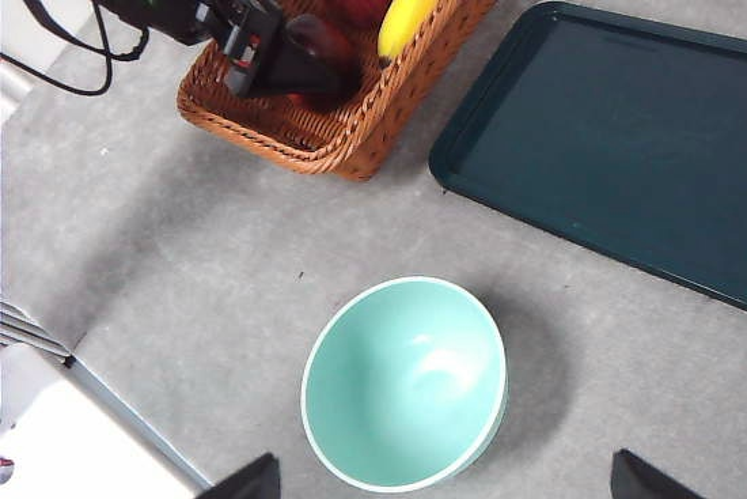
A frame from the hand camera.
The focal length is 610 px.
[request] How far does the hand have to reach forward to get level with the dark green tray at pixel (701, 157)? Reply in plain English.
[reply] Still 0.276 m.
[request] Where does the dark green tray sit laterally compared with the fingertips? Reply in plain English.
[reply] That's 0.153 m right.
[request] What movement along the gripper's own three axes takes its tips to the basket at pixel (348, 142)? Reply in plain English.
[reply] To get to the basket: 0.064 m left, 0.038 m up and 0.313 m forward.
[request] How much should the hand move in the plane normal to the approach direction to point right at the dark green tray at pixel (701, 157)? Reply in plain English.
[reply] To center the dark green tray at pixel (701, 157) on the tool axis, the gripper moves 0.153 m right and 0.032 m up.
